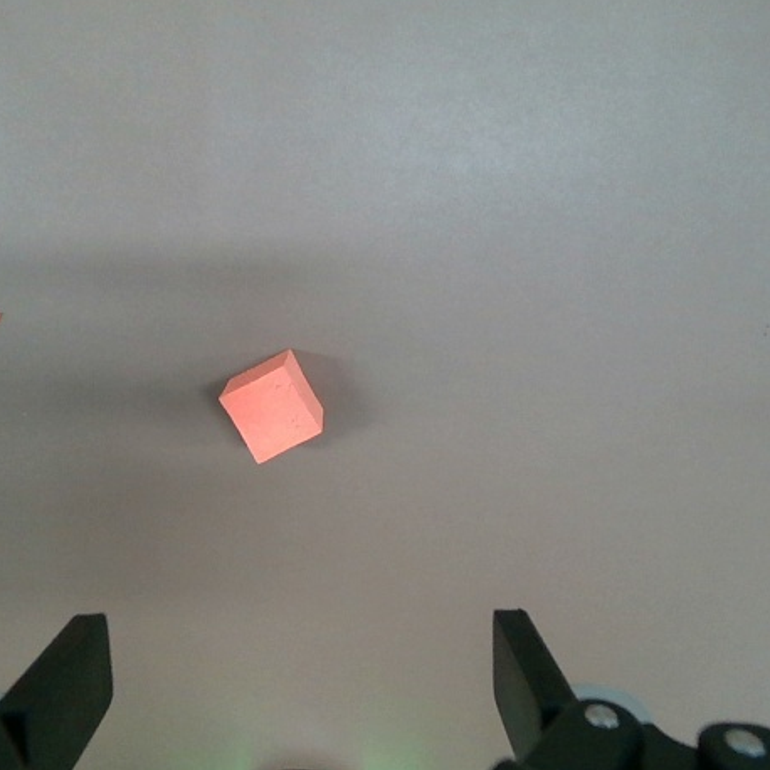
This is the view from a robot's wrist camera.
With a tolerance of 0.9 in, is the gripper pointed at the orange block at (274, 409)? Yes or no? No
how much further does the gripper need to advance to be level with the orange block at (274, 409) 13.8 in
